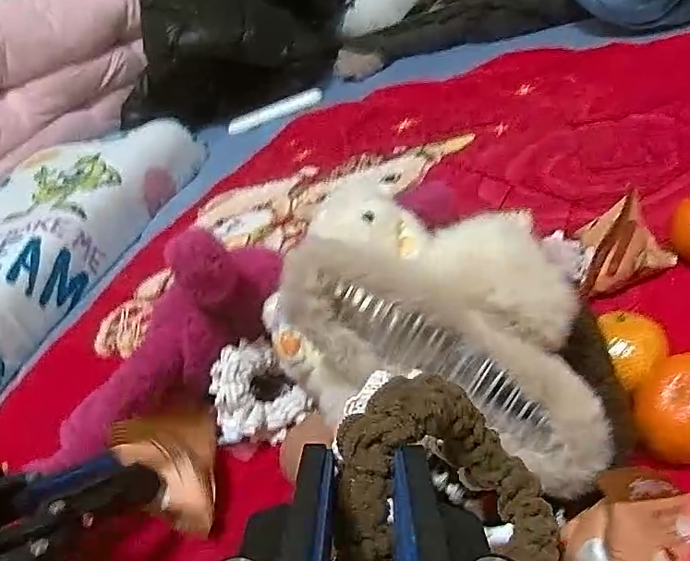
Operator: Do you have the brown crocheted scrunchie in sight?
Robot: Yes
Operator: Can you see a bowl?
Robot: No
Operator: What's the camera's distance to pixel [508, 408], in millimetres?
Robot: ~167 mm
